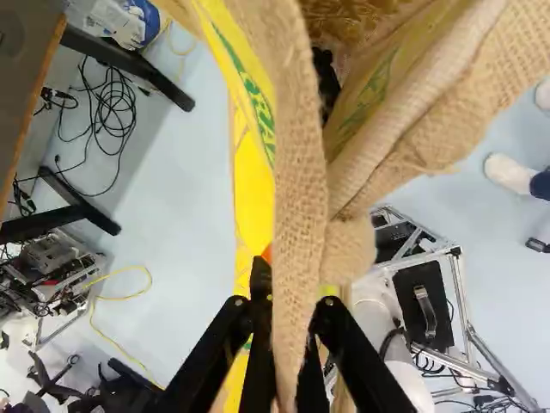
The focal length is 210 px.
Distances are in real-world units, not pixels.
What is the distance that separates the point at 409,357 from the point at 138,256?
4.923ft

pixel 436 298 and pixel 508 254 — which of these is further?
pixel 508 254

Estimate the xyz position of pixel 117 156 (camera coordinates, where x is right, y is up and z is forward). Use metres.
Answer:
(-0.938, 0.332, 1.144)

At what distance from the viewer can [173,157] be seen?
1111 millimetres

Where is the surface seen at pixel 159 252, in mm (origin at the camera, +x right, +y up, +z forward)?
(-785, -239, 1293)

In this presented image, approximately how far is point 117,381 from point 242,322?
2395mm

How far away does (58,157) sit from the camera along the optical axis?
1.19m

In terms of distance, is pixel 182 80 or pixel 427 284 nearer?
pixel 427 284

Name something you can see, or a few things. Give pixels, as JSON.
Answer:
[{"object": "tan burlap strap", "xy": [298, 188]}]

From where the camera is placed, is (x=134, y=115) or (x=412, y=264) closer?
(x=412, y=264)

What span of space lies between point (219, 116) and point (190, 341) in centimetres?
152.9

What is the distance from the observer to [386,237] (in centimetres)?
75.7

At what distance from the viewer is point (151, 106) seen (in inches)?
41.22

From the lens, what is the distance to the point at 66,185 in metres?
1.22

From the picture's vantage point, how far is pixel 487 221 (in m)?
1.04

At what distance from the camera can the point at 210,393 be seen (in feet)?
0.31

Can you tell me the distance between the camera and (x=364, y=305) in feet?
1.78

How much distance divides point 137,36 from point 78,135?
0.68 meters
